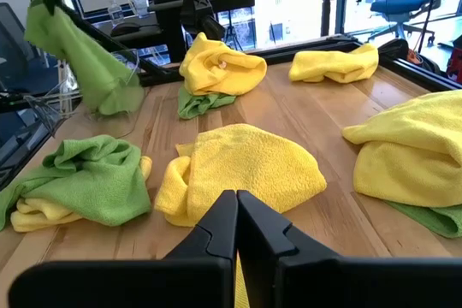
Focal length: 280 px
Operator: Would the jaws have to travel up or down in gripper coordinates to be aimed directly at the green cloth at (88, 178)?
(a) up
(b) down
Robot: b
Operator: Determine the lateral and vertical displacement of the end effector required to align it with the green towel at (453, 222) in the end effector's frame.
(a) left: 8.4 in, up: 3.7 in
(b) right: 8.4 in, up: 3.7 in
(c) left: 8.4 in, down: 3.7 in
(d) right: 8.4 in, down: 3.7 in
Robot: d
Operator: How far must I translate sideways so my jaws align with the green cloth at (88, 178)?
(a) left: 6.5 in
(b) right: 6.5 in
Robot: a
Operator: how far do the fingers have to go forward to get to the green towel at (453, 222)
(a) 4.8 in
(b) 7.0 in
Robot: a
